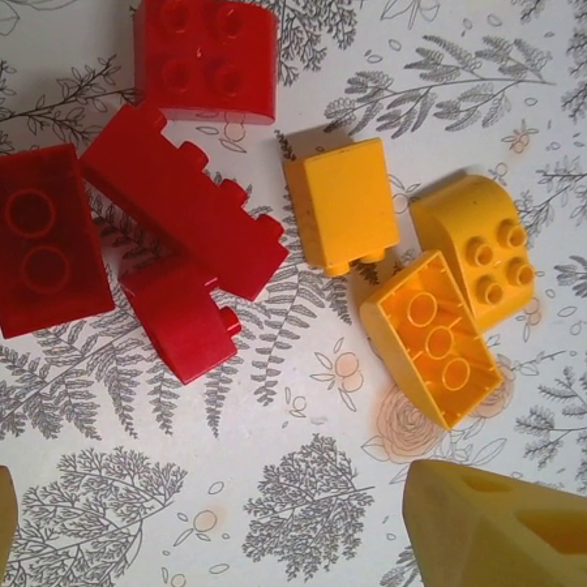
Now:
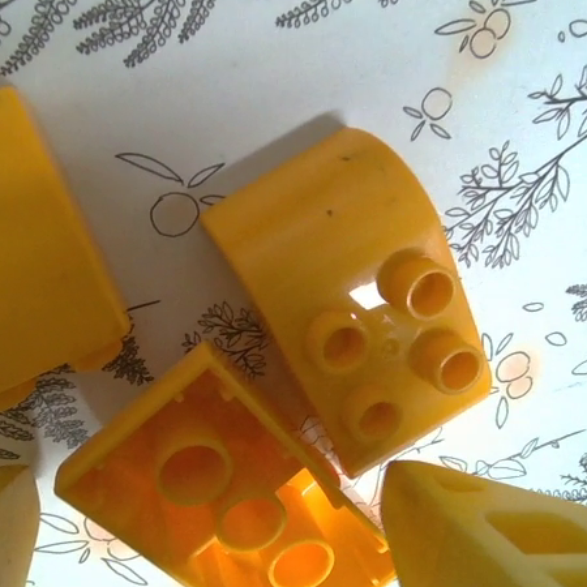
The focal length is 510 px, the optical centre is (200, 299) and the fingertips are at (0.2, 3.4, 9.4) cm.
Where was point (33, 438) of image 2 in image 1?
[324, 307]
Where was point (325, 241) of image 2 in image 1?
[474, 213]
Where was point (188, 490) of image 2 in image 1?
[418, 318]
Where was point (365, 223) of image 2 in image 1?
[489, 207]
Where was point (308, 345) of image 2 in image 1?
[470, 254]
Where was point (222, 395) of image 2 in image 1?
[440, 269]
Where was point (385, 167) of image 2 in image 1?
[493, 187]
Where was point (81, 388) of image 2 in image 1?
[349, 282]
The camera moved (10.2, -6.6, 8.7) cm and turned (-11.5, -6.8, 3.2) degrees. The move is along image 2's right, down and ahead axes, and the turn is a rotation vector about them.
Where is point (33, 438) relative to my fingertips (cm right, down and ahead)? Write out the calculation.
In image 1: (324, 307)
Lens distortion: small
With the camera's turn undone = (324, 307) rotated by (11.5, 6.8, -3.2) degrees = (391, 193)
Parallax in x = 391 - 33 = 358 px
Pixels from centre = 391 - 200 = 191 px
Depth = (focal length × move right - pixels from centre × move ahead) / parallax = (510 × 10.2 - 191 × 8.7) / 358 = (5202 - 1661.7) / 358 = 3540.3 / 358 = 9.9 cm
Right of the camera = (x - centre x) × depth / focal length = (33 - 200) × 9.9 / 510 = -3.2 cm
Down from the camera = (y - centre y) × depth / focal length = (438 - 299) × 9.9 / 510 = 2.7 cm
Offset = (right, down, depth) - fingertips = (-3.2, 2.7, 9.9) - (0.2, 3.4, 9.4) = (-3.4, -0.7, 0.5) cm
Would the fingertips close on that exact spot? maybe
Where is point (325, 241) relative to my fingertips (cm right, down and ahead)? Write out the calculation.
In image 1: (474, 213)
Lens distortion: small
With the camera's turn undone = (474, 213) rotated by (11.5, 6.8, -3.2) degrees = (570, 71)
Parallax in x = 570 - 325 = 245 px
Pixels from centre = 570 - 200 = 370 px
Depth = (focal length × move right - pixels from centre × move ahead) / parallax = (510 × 10.2 - 370 × 8.7) / 245 = (5202 - 3219) / 245 = 1983 / 245 = 8.1 cm
Right of the camera = (x - centre x) × depth / focal length = (325 - 200) × 8.1 / 510 = 2.0 cm
Down from the camera = (y - centre y) × depth / focal length = (241 - 299) × 8.1 / 510 = -0.9 cm
Offset = (right, down, depth) - fingertips = (2.0, -0.9, 8.1) - (0.2, 3.4, 9.4) = (1.8, -4.3, -1.3) cm
Would the fingertips close on that exact spot? no
